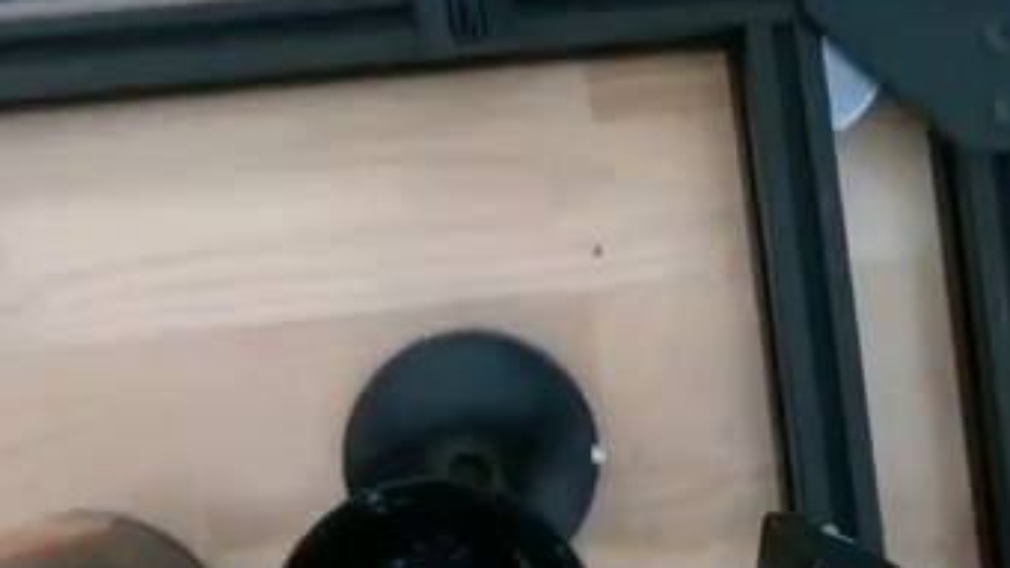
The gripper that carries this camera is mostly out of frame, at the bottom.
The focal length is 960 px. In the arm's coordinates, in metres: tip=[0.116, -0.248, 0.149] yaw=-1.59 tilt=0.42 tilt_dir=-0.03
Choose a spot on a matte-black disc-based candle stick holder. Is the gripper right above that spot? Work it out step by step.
Matte-black disc-based candle stick holder: at (470, 426)
Going straight down, the gripper lands at: (560, 493)
Gap right in the image ≈ -0.023 m
Gap up in the image ≈ 0.018 m
Image right, in the arm's axes = (cos(yaw), sin(yaw)) = (cos(-1.59), sin(-1.59)) = (-0.019, -1.000)
Image up, in the arm's axes = (-sin(yaw), cos(yaw)) = (1.000, -0.019)
Move = gap right × image right + gap up × image up = -0.023 × (-0.019, -1.000) + 0.018 × (1.000, -0.019) = (0.018, 0.023) m
Goal = tip + move = (0.116, -0.248) + (0.018, 0.023) = (0.134, -0.225) m
Distance to move = √(0.018² + 0.023²) = 0.029 m
Lined up (within 0.02 m)? 0.029 ≥ 0.02, so no
